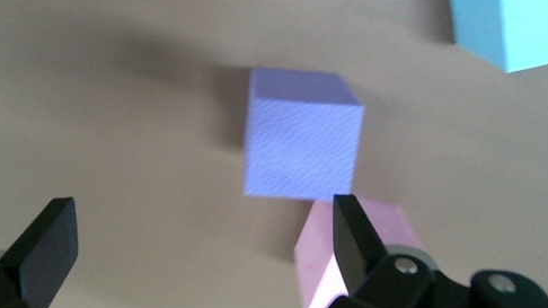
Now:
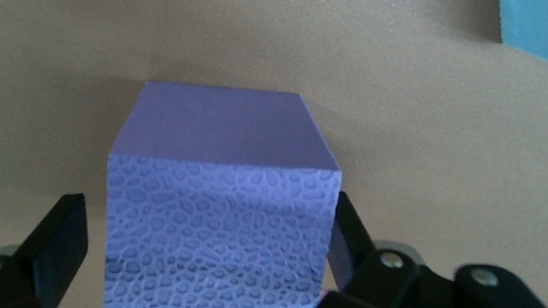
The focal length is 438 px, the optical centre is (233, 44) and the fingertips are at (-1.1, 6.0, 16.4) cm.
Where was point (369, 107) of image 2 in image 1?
[381, 81]
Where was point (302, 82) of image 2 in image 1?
[341, 67]
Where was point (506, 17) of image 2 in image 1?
[457, 29]
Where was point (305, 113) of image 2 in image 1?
[344, 83]
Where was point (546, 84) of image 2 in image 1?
[484, 69]
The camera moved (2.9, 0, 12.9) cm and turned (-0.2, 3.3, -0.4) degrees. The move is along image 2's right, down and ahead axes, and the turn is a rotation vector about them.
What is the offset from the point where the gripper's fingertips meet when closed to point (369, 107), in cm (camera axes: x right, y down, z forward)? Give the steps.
In image 1: (381, 81)
Lens distortion: small
Without the rotation = (381, 81) rotated by (0.2, -3.3, 0.4) degrees = (353, 80)
Parallax in y = 80 - 107 = -27 px
Pixels from centre = 80 - 44 = 36 px
Depth = (focal length * move down - pixels from centre * move ahead) / parallax = (438 * 0 - 36 * 12.9) / (-27) = (0 - 464.4) / (-27) = -464.4 / (-27) = 17.2 cm
Right of the camera = (x - centre x) * depth / focal length = (369 - 233) * 17.2 / 438 = 5.3 cm
Down from the camera = (y - centre y) * depth / focal length = (107 - 44) * 17.2 / 438 = 2.5 cm
Offset = (right, down, depth) - fingertips = (5.3, 2.5, 17.2) - (-1.1, 6.0, 16.4) = (6.4, -3.5, 0.8) cm
Is that point where the fingertips would close? no
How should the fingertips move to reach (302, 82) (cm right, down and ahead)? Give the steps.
In image 1: (341, 67)
Lens distortion: small, but the point shifts too little to triangulate reliably
Estimated depth: about 16.4 cm
Right of the camera = (x - centre x) * depth / focal length = (302 - 233) * 16.4 / 438 = 2.6 cm
Down from the camera = (y - centre y) * depth / focal length = (82 - 44) * 16.4 / 438 = 1.4 cm
Offset = (right, down, depth) - fingertips = (2.6, 1.4, 16.4) - (-1.1, 6.0, 16.4) = (3.7, -4.6, 0.0) cm
Is that point where the fingertips would close? no
